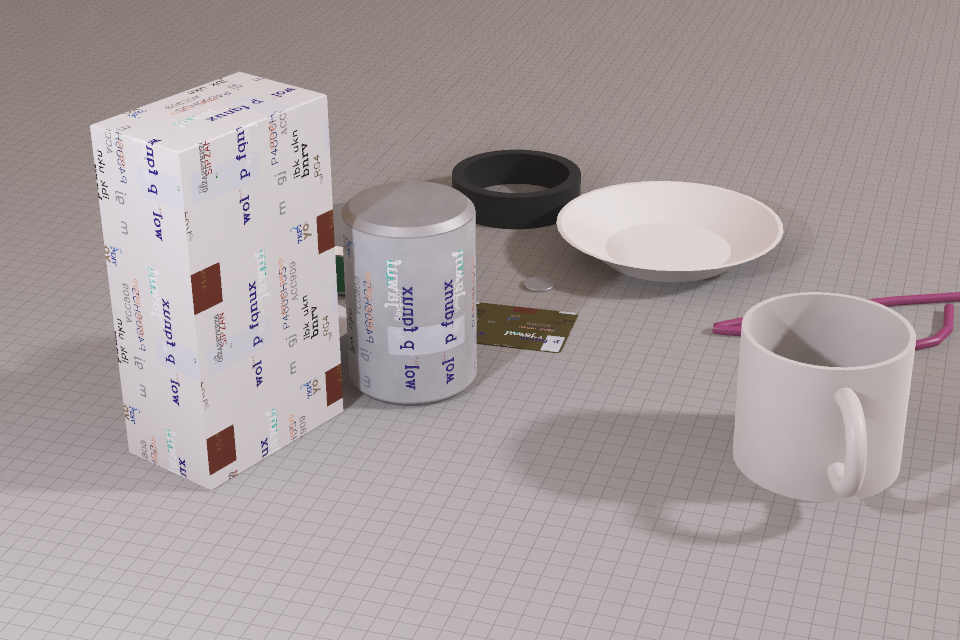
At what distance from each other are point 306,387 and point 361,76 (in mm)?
613

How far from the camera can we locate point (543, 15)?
5.318 ft

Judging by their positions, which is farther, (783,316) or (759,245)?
(759,245)

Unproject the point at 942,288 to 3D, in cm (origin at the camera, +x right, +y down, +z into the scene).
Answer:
(29.8, -2.0, 106.9)

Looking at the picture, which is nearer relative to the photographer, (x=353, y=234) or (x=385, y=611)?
(x=385, y=611)

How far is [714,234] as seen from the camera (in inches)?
44.79

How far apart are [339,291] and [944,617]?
17.80 inches

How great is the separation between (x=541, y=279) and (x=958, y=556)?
0.36 m

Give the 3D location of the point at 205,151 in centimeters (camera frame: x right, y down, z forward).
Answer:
(-13.0, -8.0, 78.9)

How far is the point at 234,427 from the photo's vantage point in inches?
33.89

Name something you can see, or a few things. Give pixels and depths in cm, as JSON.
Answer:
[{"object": "card", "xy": [523, 327], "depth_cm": 102.2}, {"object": "box", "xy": [221, 272], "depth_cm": 82.1}]

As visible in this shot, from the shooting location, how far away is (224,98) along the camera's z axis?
0.84m

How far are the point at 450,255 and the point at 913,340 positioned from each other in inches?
9.73

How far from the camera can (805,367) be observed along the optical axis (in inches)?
32.11

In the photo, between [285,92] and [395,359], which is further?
[395,359]

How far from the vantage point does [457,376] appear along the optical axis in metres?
0.94

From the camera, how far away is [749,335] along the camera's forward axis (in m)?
0.84

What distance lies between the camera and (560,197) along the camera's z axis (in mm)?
1159
